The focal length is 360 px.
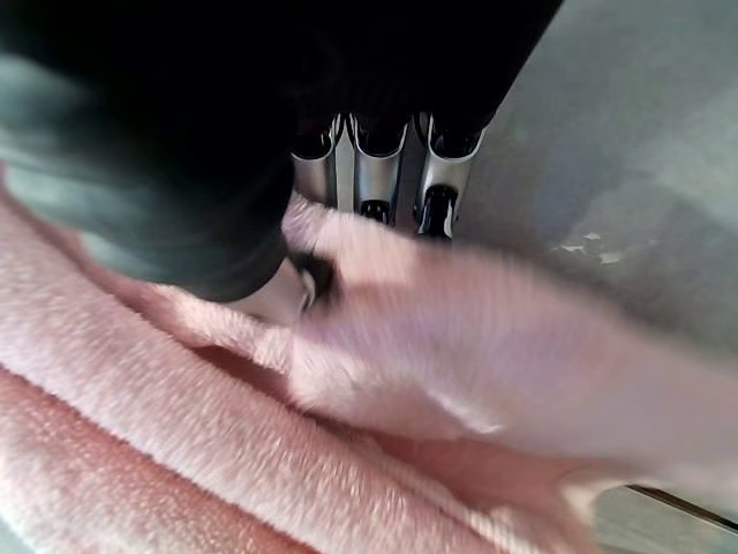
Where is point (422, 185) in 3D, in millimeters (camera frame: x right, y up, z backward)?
(24, 36, -120)

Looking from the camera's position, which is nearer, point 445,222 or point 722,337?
point 445,222

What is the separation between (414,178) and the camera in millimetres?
128

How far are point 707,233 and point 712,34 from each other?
0.065 m

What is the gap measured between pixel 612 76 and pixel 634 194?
4.2cm

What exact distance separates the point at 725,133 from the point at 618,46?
1.95 inches

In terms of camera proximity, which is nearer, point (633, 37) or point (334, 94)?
point (334, 94)

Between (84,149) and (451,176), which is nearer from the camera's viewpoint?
(84,149)

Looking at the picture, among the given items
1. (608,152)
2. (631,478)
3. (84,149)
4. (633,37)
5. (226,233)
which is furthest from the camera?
(631,478)

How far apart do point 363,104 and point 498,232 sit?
3.68 inches

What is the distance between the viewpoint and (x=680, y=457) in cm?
14.6

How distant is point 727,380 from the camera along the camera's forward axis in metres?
0.137

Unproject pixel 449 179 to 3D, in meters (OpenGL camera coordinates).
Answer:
(0.031, 0.036, -0.114)

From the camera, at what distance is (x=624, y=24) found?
0.111 metres

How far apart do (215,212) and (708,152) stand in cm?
16.6

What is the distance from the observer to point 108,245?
0.236 feet

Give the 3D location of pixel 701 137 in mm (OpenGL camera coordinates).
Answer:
(122, 54, -124)

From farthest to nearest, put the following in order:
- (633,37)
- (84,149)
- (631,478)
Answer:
(631,478) > (633,37) > (84,149)

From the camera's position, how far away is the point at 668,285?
0.141m

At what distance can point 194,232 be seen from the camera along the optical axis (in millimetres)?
68

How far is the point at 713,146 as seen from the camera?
0.409ft

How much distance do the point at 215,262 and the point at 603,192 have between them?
14.1cm

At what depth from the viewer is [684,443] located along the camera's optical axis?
0.143 m
